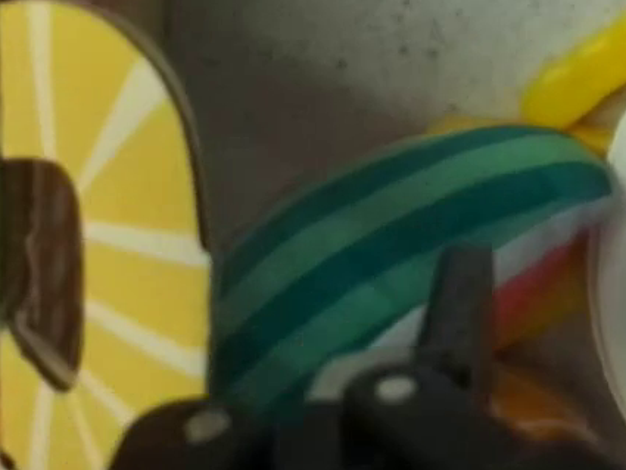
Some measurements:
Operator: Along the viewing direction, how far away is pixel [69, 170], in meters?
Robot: About 0.152 meters from the camera.
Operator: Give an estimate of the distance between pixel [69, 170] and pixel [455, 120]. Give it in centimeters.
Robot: Close to 11.4 centimeters.
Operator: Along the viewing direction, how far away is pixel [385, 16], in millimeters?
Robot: Roughly 241 millimeters from the viewpoint.
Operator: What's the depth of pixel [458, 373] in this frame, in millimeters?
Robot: That's 127 millimeters.
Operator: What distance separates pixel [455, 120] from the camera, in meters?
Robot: Its depth is about 0.246 meters.
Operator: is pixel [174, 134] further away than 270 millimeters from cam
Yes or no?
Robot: No.
